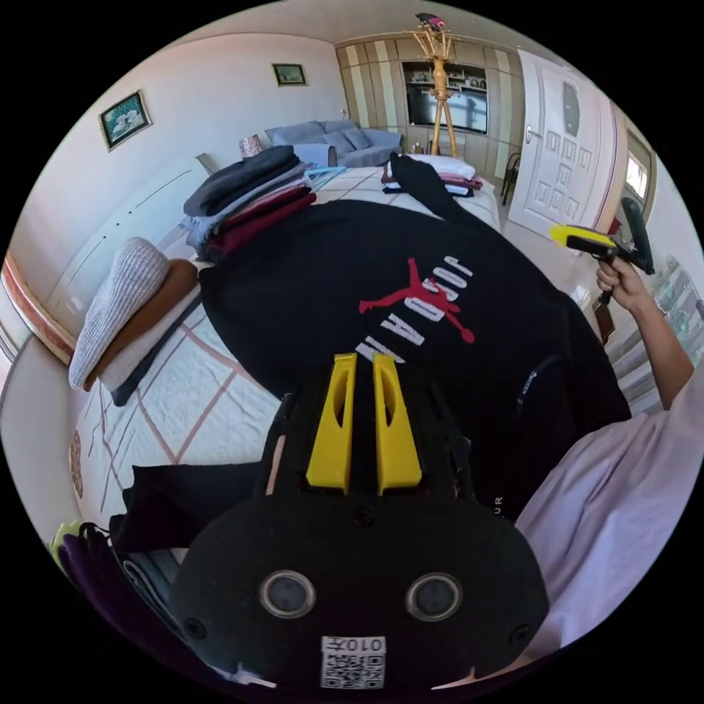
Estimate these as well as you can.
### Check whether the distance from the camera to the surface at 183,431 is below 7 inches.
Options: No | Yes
No

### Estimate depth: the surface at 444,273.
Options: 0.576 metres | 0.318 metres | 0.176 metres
0.318 metres

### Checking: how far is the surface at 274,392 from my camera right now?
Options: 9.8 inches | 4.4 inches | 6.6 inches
9.8 inches

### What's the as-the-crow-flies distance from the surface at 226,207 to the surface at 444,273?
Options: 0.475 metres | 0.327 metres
0.475 metres

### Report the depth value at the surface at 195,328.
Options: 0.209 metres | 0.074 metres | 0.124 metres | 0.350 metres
0.350 metres

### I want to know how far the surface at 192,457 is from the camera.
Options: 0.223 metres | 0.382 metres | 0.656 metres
0.223 metres

